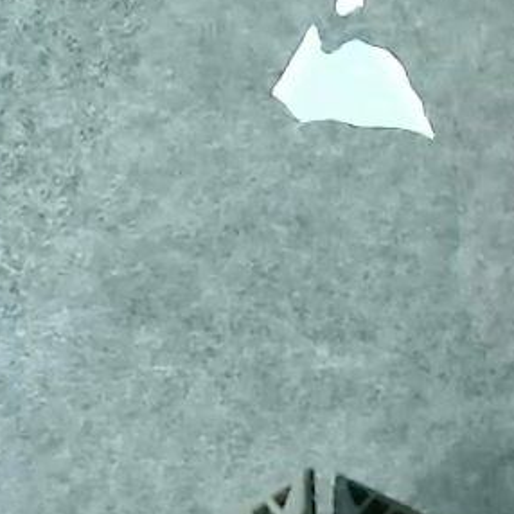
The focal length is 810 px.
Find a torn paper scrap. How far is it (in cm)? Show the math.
Pixel: (356, 83)
Edges: (351, 124), (362, 42)
Apparent span = sqrt((362 - 351)**2 + (124 - 42)**2) = 83 px
Real span ~ 1.7 cm
Distance = focal length * real span / apparent span = 810 * 1.7 / 83 = 16.6 cm
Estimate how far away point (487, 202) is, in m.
0.15
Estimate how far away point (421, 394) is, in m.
0.15
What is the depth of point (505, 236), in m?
0.15
